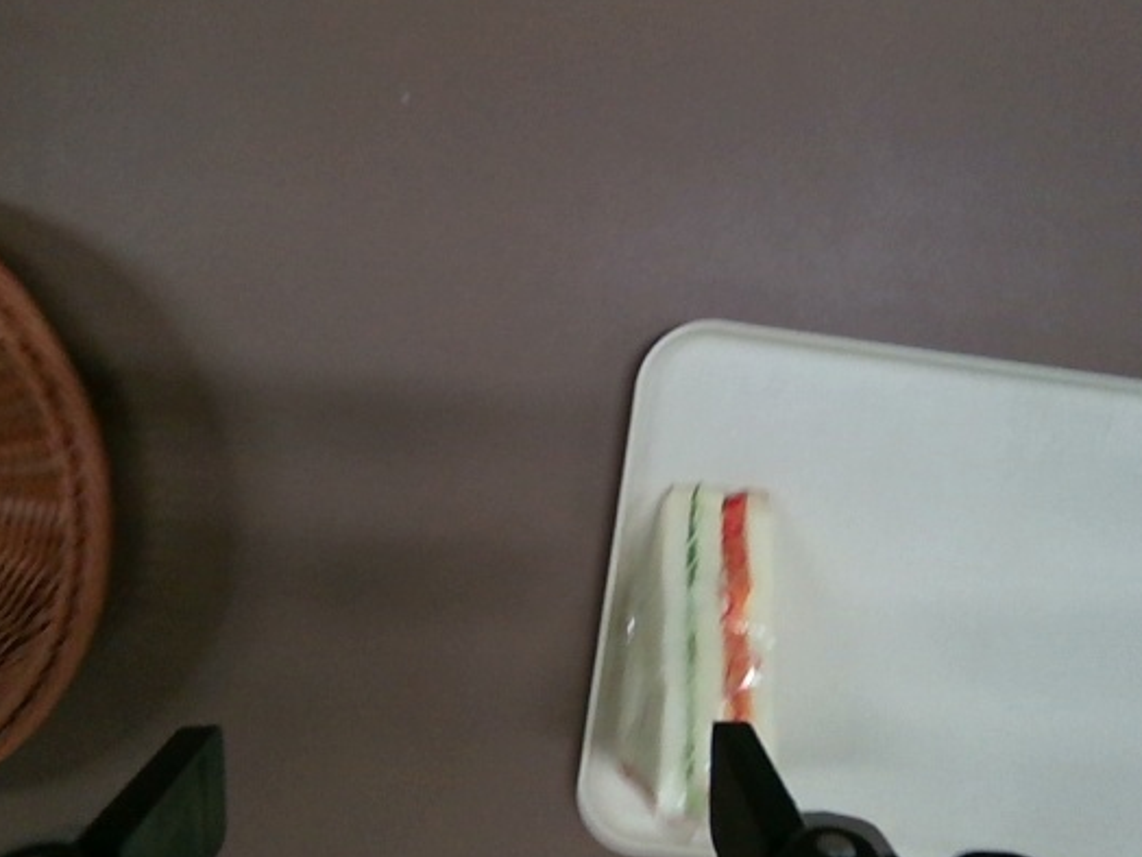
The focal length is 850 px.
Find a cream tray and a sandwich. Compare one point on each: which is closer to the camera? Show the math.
Cream tray: at (1021, 587), depth ≈ 41.4 cm
Sandwich: at (698, 642), depth ≈ 35.4 cm
Depths: 35.4 < 41.4
Closer to the camera: sandwich
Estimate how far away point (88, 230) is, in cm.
39.9
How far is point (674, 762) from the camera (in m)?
0.324
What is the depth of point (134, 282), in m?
0.401
